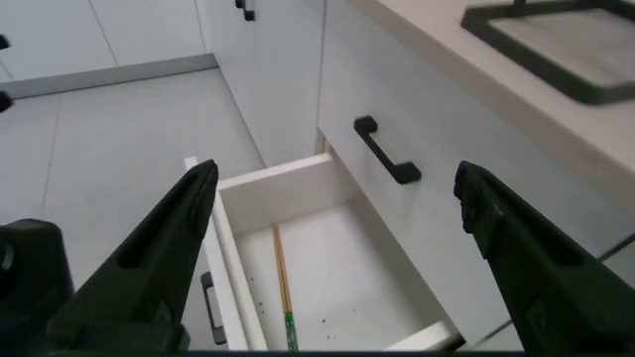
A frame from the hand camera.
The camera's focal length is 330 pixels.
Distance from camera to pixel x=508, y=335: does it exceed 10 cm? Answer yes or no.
yes
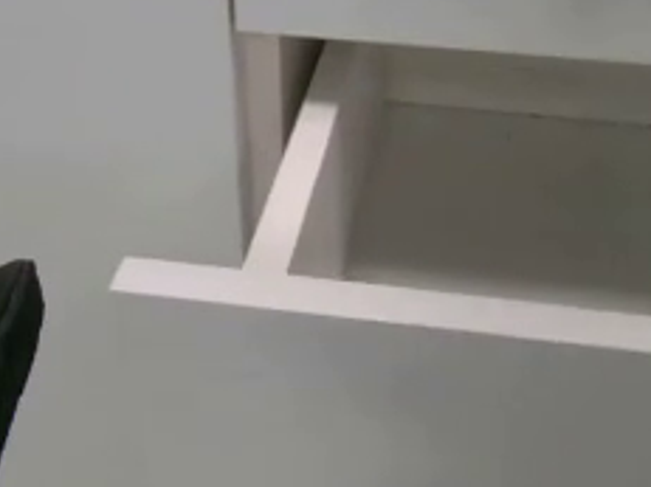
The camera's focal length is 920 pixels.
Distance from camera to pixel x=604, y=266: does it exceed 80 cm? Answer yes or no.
no
